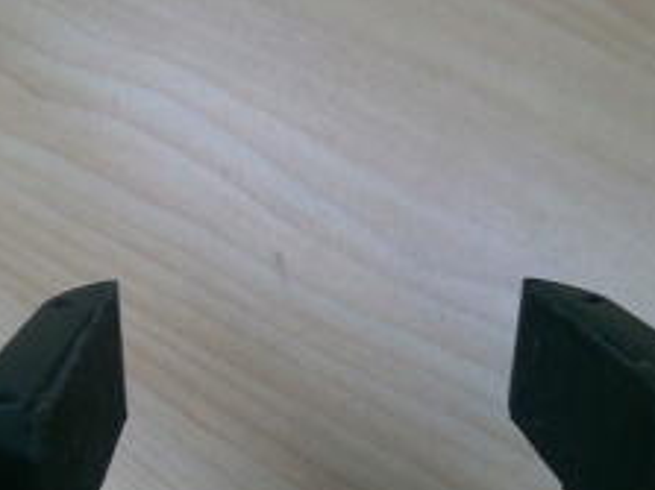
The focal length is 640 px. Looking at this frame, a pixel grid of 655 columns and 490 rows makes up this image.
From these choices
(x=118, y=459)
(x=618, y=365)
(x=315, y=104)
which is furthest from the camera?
(x=315, y=104)

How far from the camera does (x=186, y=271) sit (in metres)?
0.172

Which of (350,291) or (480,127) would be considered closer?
(350,291)

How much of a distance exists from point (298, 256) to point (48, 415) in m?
0.113

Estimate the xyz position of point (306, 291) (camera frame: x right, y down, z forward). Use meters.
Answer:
(-0.006, 0.013, 0.170)

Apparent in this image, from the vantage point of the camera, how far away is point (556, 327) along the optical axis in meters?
0.092

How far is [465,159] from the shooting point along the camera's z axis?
187mm

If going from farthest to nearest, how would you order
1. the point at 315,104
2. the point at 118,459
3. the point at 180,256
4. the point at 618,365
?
the point at 315,104 → the point at 180,256 → the point at 118,459 → the point at 618,365

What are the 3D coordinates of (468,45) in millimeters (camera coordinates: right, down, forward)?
(42, -61, 203)

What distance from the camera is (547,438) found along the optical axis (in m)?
0.094

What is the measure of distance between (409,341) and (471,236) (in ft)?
0.113

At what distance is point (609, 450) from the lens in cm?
8.0

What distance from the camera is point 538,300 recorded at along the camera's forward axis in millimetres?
96

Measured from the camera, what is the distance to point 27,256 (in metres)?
0.173

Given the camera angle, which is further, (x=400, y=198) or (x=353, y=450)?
(x=400, y=198)

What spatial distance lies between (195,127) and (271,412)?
0.088 meters

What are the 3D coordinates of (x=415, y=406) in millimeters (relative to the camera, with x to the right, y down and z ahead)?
(21, 40, 158)

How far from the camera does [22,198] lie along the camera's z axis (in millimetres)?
181

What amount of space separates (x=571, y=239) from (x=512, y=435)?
56 mm

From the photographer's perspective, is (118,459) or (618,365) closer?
(618,365)

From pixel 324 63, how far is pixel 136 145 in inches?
2.48

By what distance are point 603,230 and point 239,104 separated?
0.108 m

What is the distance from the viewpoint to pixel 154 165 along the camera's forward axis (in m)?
0.185
